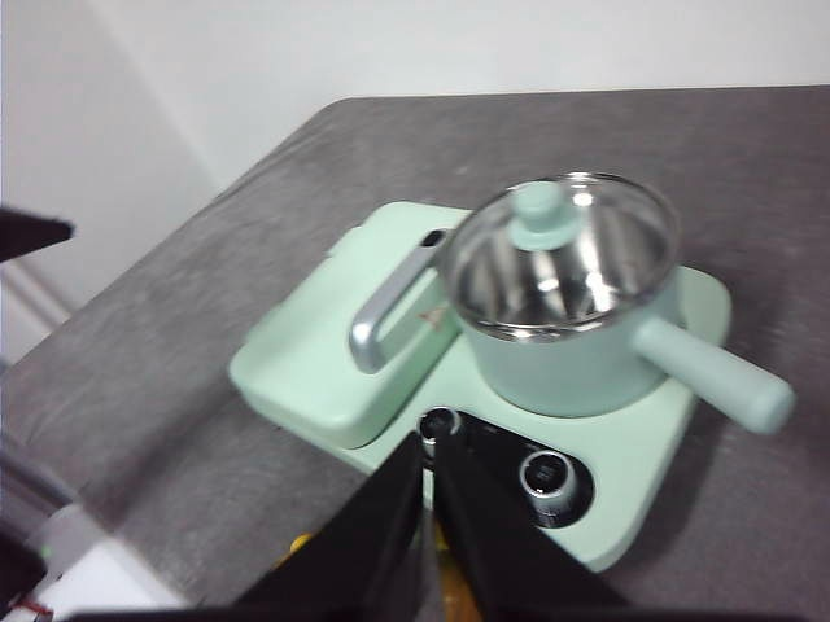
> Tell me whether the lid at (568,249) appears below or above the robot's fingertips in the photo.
above
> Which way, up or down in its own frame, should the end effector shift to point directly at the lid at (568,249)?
down
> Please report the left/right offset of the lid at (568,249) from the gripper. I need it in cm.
9.4 cm right
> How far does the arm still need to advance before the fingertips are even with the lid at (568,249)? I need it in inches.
~10.6 in
